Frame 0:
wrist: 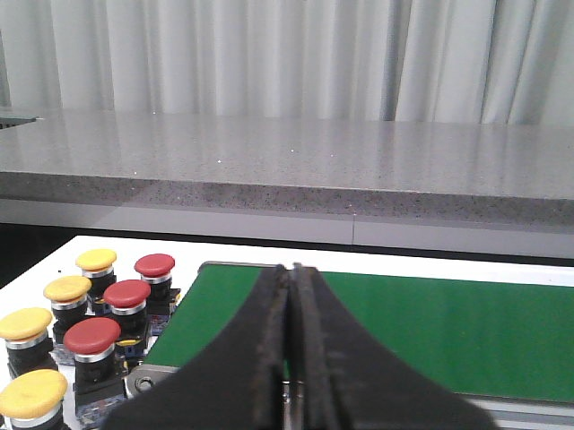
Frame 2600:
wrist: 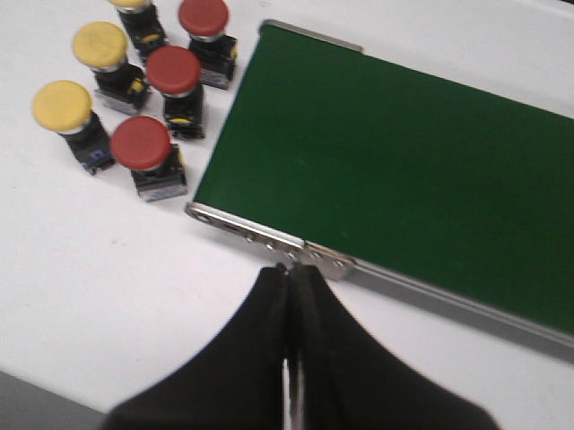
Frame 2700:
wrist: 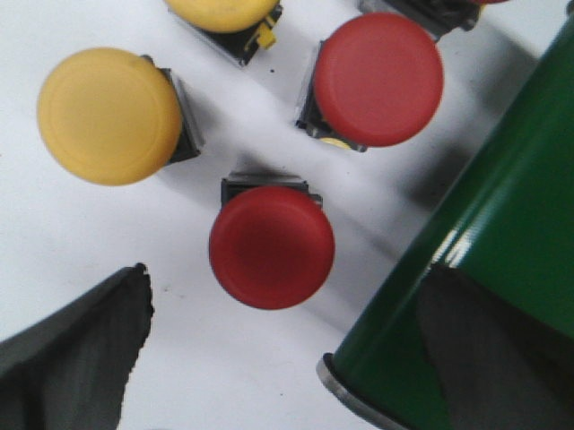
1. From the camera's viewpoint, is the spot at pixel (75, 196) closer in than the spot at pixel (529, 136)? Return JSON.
{"estimate": false}
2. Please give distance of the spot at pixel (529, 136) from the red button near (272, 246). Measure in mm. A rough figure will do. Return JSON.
{"estimate_mm": 88}
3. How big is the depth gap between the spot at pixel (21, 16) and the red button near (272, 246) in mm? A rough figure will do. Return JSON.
{"estimate_mm": 55}
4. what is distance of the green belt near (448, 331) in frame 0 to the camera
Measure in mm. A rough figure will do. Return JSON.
{"estimate_mm": 342}
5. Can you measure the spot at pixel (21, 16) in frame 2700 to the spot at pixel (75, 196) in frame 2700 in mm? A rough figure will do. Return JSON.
{"estimate_mm": 78}
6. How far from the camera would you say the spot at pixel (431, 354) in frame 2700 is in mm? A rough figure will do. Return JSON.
{"estimate_mm": 109}
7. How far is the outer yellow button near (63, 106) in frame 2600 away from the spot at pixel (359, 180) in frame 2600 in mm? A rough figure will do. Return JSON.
{"estimate_mm": 202}
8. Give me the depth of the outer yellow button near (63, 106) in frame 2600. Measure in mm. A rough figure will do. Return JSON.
{"estimate_mm": 292}
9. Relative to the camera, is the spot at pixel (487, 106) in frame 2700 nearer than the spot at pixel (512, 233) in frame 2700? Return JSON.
{"estimate": false}
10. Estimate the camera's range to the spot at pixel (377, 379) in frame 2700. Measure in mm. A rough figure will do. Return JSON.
{"estimate_mm": 144}
